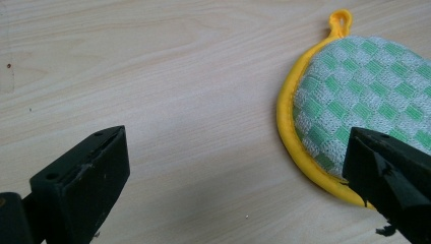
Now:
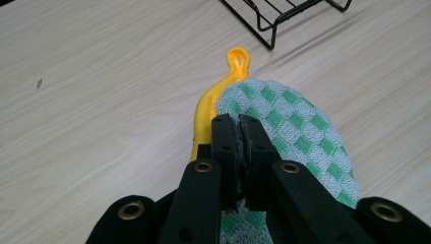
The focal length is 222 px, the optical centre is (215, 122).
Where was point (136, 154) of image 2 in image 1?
[209, 47]
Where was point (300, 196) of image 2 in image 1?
on the gripper
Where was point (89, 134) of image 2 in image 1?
[152, 11]
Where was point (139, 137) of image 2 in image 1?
[215, 31]
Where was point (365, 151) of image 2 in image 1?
out of view
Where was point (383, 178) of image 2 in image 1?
out of view
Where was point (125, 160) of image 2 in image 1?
[195, 50]
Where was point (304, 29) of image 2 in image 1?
out of view
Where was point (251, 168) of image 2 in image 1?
on the gripper
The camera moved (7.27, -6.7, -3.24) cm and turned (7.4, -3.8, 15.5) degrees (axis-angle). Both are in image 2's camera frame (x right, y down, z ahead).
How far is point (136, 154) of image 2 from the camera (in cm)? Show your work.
In image 1: (209, 47)
Lens distortion: small
Without the rotation = (209, 47) rotated by (-7.4, 3.8, -15.5) degrees = (208, 80)
Shift in y = 80 - 154 = -74 px
Pixels from centre = 80 - 122 = -42 px
Depth = (focal length · move down - pixels from centre · move ahead) / shift = (222 · (-6.7) - (-42) · (-3.24)) / (-74) = (-1487.4 - 136.08) / (-74) = -1623.48 / (-74) = 21.9 cm
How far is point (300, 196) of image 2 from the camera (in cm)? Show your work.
In image 1: it moves with the camera, so can't triangulate
Depth by eye ≈ 6.0 cm
